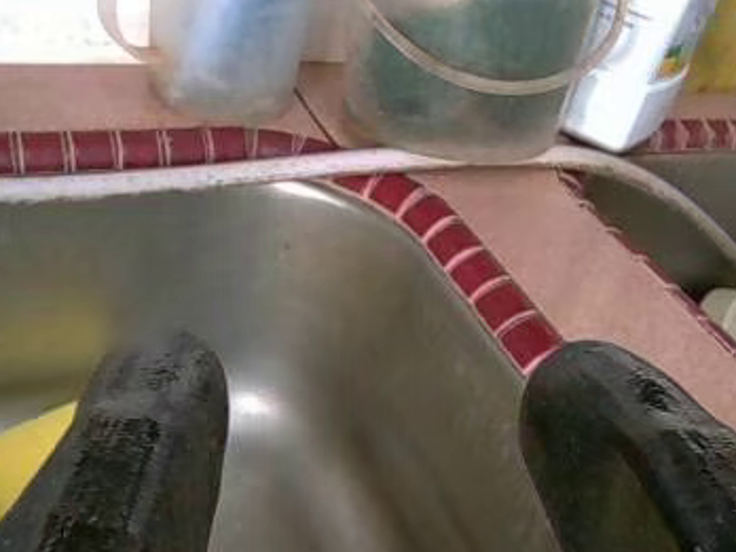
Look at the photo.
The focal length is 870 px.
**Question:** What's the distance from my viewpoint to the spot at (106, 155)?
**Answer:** That's 33.7cm.

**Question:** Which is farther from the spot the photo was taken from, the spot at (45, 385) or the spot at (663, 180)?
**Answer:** The spot at (663, 180), by depth.

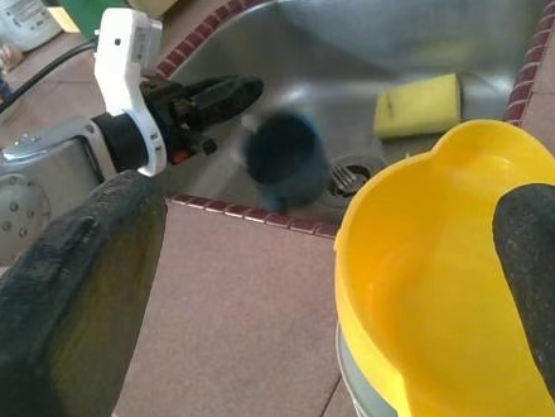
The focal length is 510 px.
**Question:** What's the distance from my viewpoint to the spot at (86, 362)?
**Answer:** That's 6.9cm.

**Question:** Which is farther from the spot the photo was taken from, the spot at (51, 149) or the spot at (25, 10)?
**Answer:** The spot at (25, 10), by depth.

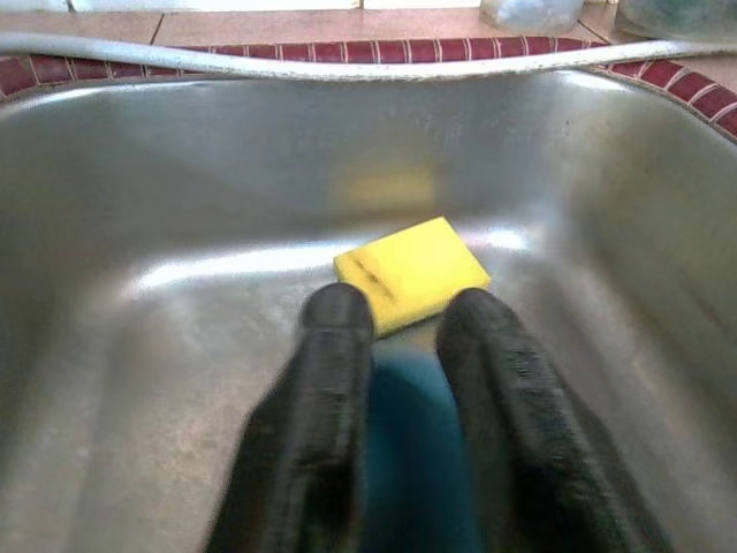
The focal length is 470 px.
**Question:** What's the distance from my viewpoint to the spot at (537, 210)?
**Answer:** That's 34.8cm.

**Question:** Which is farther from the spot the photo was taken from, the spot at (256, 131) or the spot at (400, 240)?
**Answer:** The spot at (400, 240), by depth.

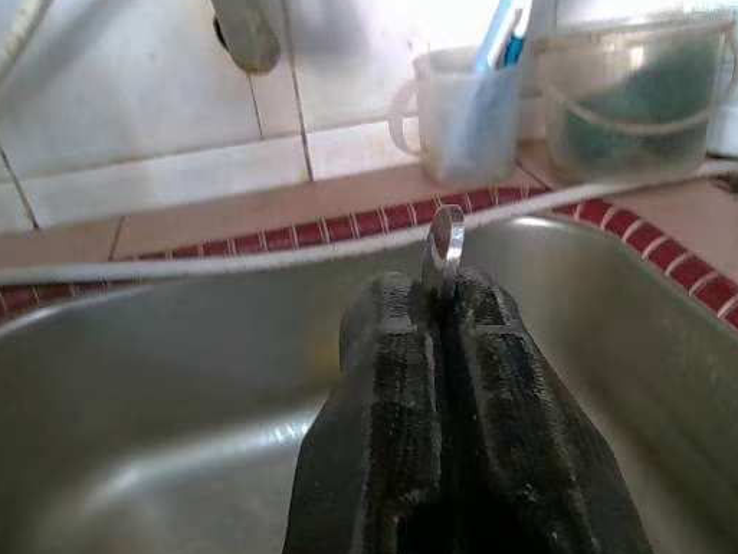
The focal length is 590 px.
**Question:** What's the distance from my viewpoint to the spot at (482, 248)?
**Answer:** That's 37.1cm.

